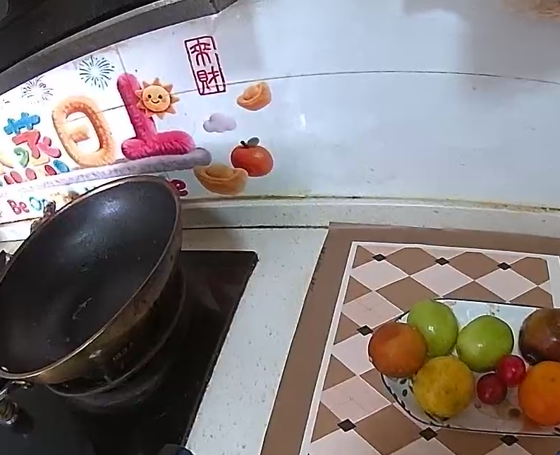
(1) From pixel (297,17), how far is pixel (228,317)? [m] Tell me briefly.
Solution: That's roughly 0.373 meters.
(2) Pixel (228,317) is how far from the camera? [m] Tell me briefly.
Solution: 0.544 meters or so.
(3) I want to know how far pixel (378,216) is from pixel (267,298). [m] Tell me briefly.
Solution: Approximately 0.191 meters.
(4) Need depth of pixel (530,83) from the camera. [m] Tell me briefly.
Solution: Maybe 0.411 meters.
